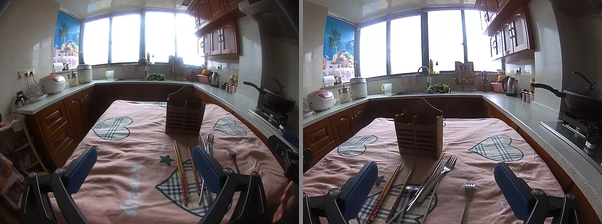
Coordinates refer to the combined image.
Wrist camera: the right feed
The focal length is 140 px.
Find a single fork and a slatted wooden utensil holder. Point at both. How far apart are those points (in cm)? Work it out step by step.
Single fork: pixel (466, 208), depth ≈ 24.5 cm
Slatted wooden utensil holder: pixel (419, 132), depth ≈ 42.8 cm
Difference in the image plane ≈ 18.5 cm
Depth difference = 42.8 - 24.5 = 18.3 cm
Straight-line distance = √(difference in the image plane² + depth difference²) = √(18.5² + 18.3²) = 26.0 cm
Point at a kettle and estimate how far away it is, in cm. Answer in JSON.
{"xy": [511, 86], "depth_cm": 142.4}
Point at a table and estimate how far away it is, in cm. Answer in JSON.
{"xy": [534, 170], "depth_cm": 31.9}
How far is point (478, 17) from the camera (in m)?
1.732
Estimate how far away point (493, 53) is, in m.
1.685
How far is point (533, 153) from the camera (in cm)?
39.8
